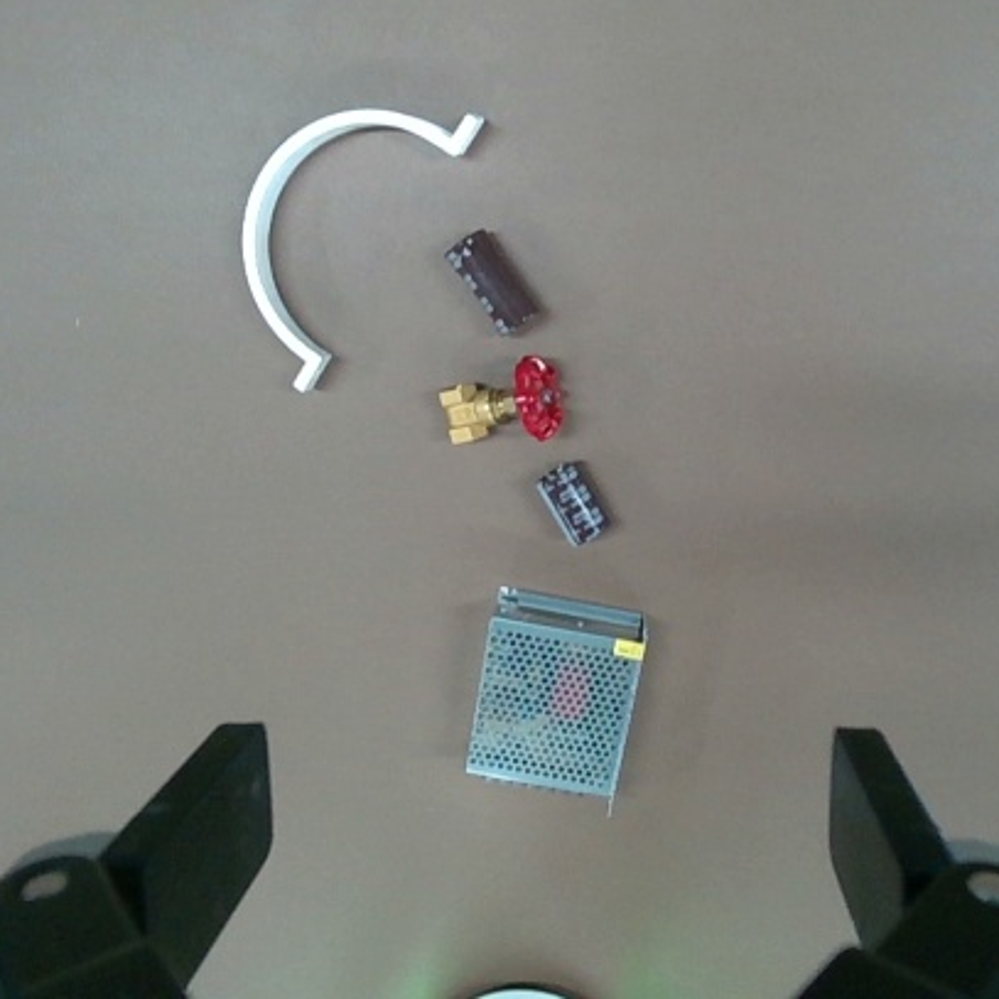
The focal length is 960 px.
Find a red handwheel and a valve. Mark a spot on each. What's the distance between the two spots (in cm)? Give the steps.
Red handwheel: pixel (538, 396), depth: about 56.7 cm
Valve: pixel (479, 408), depth: about 58.6 cm
Offset in the image plane: about 3.8 cm
Depth offset = 58.6 - 56.7 = 1.9 cm
Total distance = sqrt(offset in the image plane^2 + depth offset^2) = sqrt(3.8^2 + 1.9^2) = 4.2 cm
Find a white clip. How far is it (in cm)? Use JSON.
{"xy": [288, 158], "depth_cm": 56.6}
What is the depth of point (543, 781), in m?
0.614
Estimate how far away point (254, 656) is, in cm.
64.3
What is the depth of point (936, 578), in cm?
62.5
